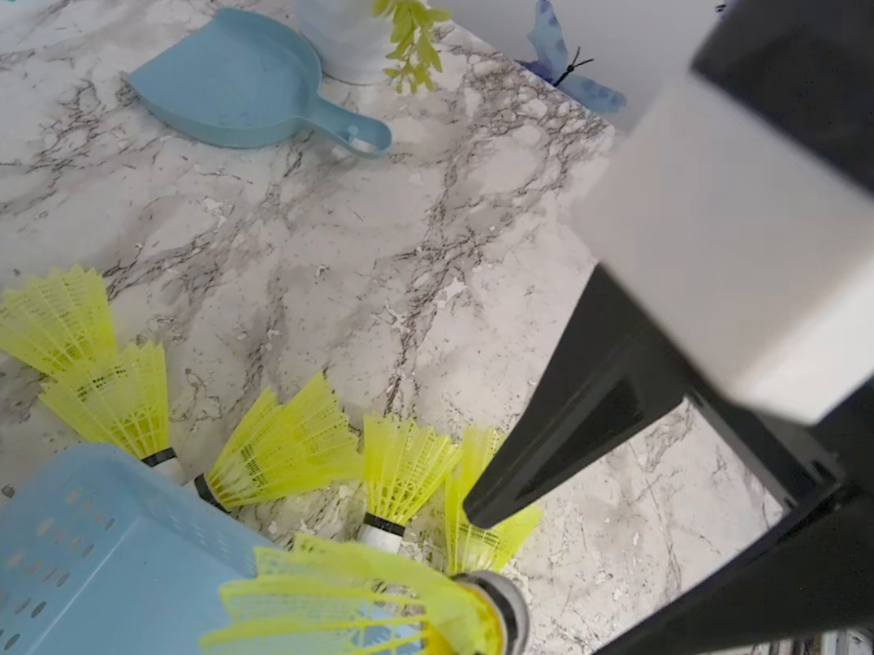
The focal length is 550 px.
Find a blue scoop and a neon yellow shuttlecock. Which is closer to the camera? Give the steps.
Blue scoop: at (227, 86), depth ≈ 45.0 cm
Neon yellow shuttlecock: at (49, 322), depth ≈ 29.8 cm
Compare the depths: 29.8 < 45.0
Closer: neon yellow shuttlecock
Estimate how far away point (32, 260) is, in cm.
34.9
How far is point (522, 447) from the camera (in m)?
0.14
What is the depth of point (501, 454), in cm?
14.3
